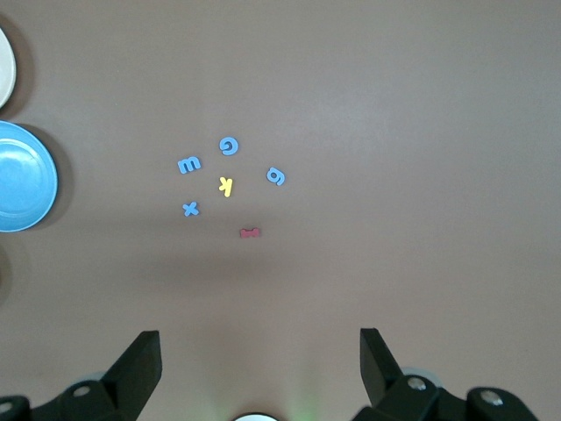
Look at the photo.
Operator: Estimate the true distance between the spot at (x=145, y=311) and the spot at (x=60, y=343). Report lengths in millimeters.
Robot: 191 millimeters
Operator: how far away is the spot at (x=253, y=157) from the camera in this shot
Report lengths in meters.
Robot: 0.616 meters
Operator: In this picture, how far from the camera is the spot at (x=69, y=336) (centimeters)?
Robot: 67.5 centimeters
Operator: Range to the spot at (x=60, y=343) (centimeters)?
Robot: 67.8 centimeters
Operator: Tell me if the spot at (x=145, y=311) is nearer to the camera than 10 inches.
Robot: no
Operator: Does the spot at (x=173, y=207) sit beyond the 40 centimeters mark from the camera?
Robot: yes
